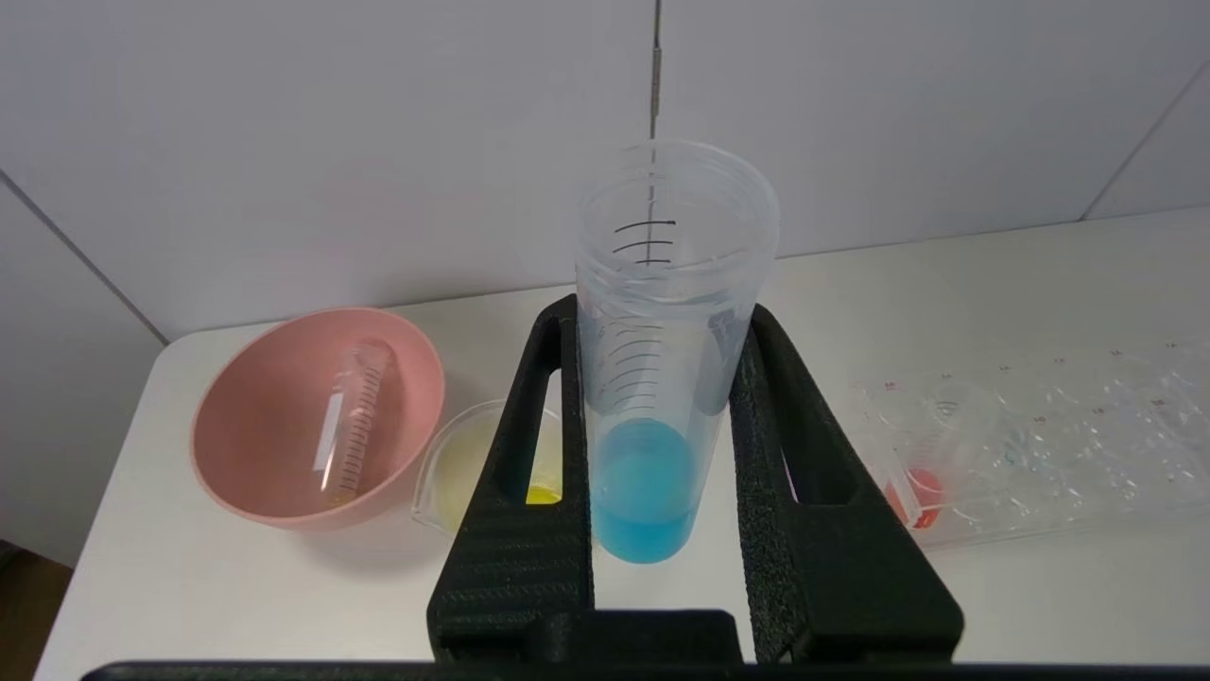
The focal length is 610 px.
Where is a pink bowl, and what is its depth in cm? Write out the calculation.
Location: (258, 419)
Edge pixels: (218, 377), (419, 453)
Size in pixels = √((419 - 218)² + (453 - 377)²) = 215 px
Real size ≈ 13.3 cm
Depth = focal length × real size / size in pixels = 610 × 13.3 / 215 = 37.7 cm
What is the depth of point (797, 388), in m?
0.10
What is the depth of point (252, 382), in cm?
39.5
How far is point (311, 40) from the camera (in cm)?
33.1
